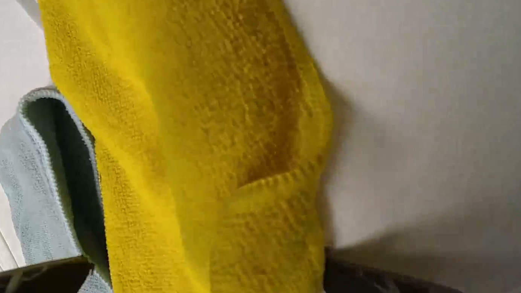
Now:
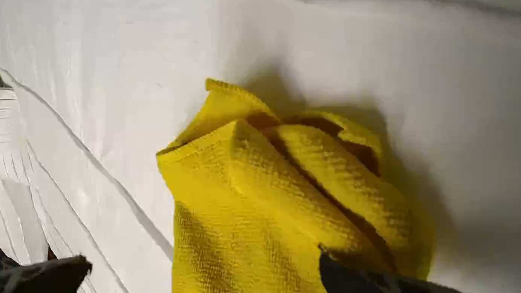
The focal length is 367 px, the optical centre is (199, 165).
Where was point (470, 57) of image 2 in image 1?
out of view
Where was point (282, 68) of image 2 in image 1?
out of view
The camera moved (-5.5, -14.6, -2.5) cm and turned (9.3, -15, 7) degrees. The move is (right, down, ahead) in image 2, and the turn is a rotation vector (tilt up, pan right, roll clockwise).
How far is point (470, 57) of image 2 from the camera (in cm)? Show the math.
Match in image 1: out of view, so can't triangulate
Estimated depth ≈ 8.4 cm
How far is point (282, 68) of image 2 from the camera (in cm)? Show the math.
Match in image 1: out of view, so can't triangulate
Estimated depth ≈ 14.1 cm
